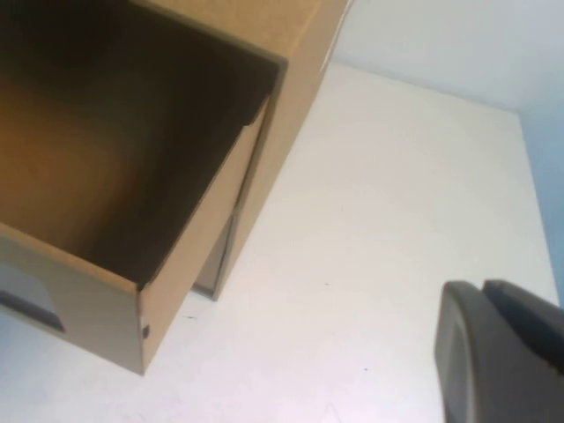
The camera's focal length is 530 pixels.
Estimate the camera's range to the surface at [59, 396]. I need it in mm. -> Depth: 435 mm.
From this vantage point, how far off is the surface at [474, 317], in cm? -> It's roughly 9.5 cm from the lens.
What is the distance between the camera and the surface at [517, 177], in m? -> Depth: 0.716 m.
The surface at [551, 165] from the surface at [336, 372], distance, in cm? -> I'd say 55.2 cm.
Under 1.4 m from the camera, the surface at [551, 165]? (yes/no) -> Yes.
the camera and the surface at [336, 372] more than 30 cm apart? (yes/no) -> Yes.
